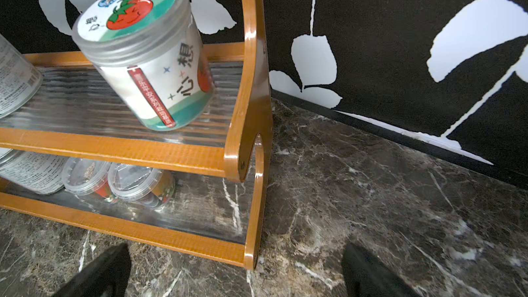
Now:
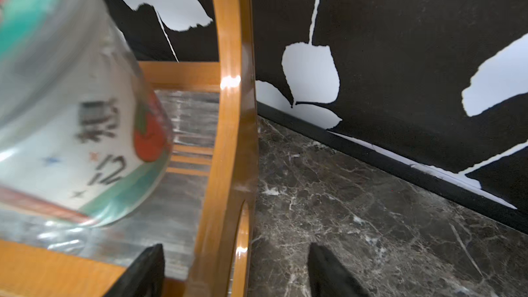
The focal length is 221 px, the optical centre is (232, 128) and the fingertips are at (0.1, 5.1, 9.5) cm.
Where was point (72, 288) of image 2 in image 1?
[164, 153]
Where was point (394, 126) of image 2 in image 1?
[383, 98]
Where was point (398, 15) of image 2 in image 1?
[371, 7]
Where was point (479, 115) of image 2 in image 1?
[443, 80]
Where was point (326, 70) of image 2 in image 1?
[325, 56]
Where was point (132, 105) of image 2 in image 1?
[198, 53]
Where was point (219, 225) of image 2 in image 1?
[243, 114]
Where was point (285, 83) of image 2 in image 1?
[294, 70]
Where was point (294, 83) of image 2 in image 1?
[301, 69]
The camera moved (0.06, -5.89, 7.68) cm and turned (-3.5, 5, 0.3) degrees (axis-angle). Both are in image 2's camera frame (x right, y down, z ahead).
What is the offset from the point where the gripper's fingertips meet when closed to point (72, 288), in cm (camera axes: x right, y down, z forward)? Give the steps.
Same point in image 1: (164, 153)
Lens distortion: small
Without the rotation = (164, 153) rotated by (3.5, -5, -0.3) degrees = (143, 140)
Disparity in y = 140 - 288 = -148 px
Pixels from centre = 140 - 128 = 12 px
Depth = (focal length × move down - pixels from centre × move ahead) / disparity = (221 × (-5.89) - 12 × 7.68) / (-148) = (-1301.69 - 92.16) / (-148) = -1393.85 / (-148) = 9.4 cm
Right of the camera ≈ -6.9 cm
Down from the camera ≈ 6.4 cm
From the fingertips = (right, down, depth) - fingertips = (-6.9, 6.4, 9.4) - (0.1, 5.1, 9.5) = (-7.0, 1.3, -0.1) cm
Between the fingers? no
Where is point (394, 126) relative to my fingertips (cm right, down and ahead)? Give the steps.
Same point in image 1: (383, 98)
Lens distortion: small, but non-square pixels can throw off triangulation
Depth ≈ 25.8 cm
Right of the camera = (x - centre x) × depth / focal length = (394 - 232) × 25.8 / 221 = 18.9 cm
Down from the camera = (y - centre y) × depth / focal length = (126 - 128) × 25.8 / 221 = -0.2 cm
From the fingertips = (right, down, depth) - fingertips = (18.9, -0.2, 25.8) - (0.1, 5.1, 9.5) = (18.8, -5.3, 16.3) cm
Between the fingers? no
